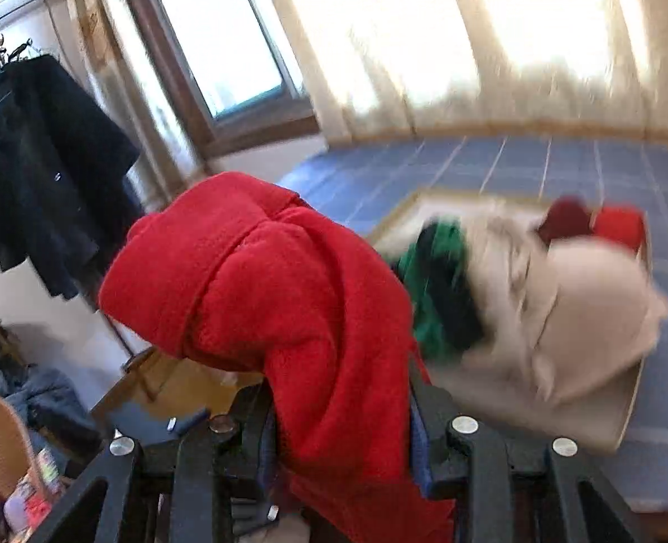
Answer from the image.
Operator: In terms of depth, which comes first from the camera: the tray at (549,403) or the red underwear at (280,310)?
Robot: The red underwear.
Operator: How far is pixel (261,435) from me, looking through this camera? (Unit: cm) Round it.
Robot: 8 cm.
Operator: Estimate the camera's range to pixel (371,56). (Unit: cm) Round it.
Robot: 60 cm.
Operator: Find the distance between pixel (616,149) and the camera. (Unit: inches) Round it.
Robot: 16 in.
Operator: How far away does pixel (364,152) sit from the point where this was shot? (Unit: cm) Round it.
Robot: 75 cm.
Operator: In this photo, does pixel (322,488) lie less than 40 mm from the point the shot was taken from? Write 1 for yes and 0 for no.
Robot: 0
